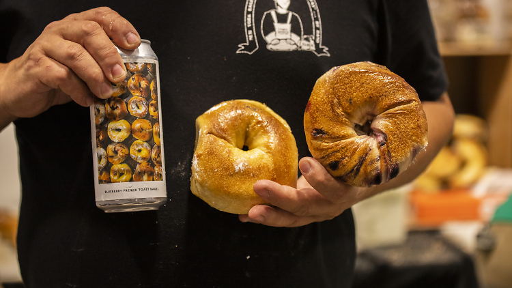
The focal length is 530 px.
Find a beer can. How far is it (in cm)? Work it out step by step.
Location: (130, 138)
Edge pixels: (124, 210), (143, 39)
Span in the image = √((143 - 124)² + (210 - 39)²) = 172 px
True span ≈ 15.6 cm
Distance from the camera = focal length · true span / span in the image = 530 · 15.6 / 172 = 48.1 cm
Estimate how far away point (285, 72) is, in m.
0.573
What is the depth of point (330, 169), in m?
0.471
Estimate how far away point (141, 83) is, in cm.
48.0
